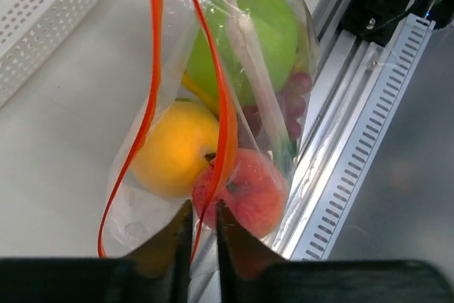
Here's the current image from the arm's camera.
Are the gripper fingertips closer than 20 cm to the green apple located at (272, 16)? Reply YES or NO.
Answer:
YES.
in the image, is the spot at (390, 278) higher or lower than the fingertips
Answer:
Lower.
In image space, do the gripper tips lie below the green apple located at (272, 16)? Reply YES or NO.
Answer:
YES.
